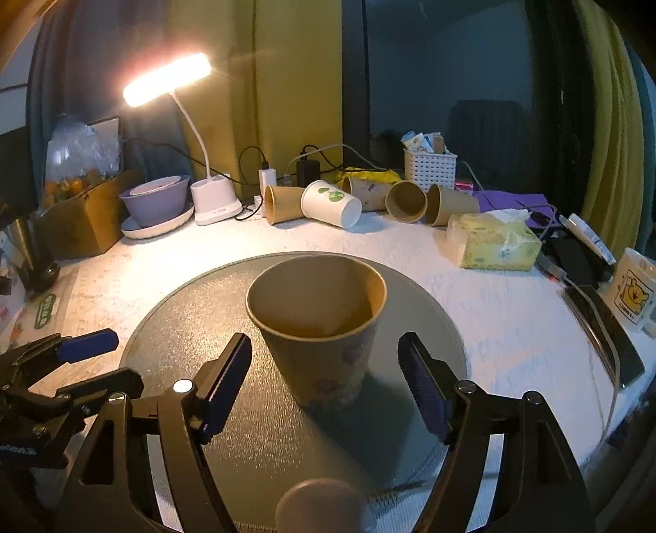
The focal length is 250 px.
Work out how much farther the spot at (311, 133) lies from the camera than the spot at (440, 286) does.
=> 209 mm
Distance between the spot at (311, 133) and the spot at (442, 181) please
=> 283 mm
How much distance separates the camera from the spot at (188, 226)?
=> 449 mm
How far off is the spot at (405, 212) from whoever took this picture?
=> 440 mm
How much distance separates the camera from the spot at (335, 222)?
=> 390 mm
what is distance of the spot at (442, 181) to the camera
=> 443 mm
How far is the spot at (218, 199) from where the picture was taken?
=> 480 mm
